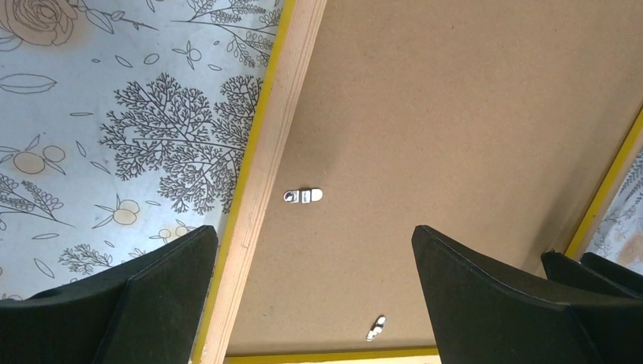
Operator: Point to a metal clip, then give the depth in metres.
Robot: x=304, y=195, 0.209 metres
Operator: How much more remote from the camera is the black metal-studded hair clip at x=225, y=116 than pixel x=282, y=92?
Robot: I don't see any black metal-studded hair clip in this image.
